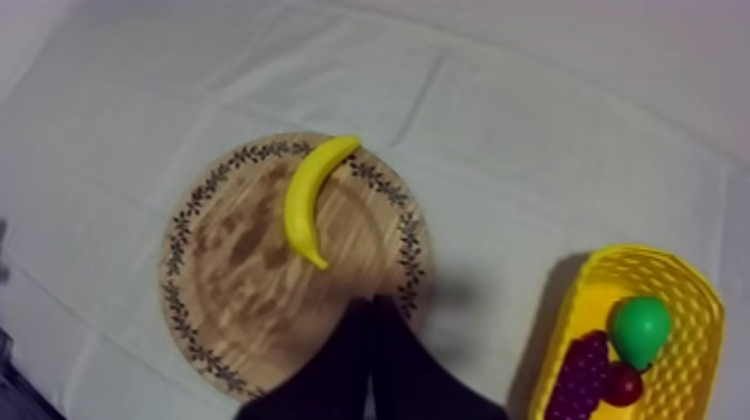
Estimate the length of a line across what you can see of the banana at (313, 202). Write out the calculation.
Physical span ≈ 12.5 cm
Edges: (300, 253), (330, 140)
Span in the image = sqrt((330 - 300)^2 + (253 - 140)^2) = 117 px
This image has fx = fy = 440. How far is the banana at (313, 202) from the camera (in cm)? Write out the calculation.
Distance from the camera = focal length * physical span / span in the image = 440 * 12.5 / 117 = 47.0 cm
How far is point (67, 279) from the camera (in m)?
0.458
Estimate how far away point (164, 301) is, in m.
0.440
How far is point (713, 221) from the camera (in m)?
0.459
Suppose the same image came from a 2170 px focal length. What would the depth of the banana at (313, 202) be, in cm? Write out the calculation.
Distance from the camera = focal length * physical span / span in the image = 2170 * 12.5 / 117 = 231.8 cm
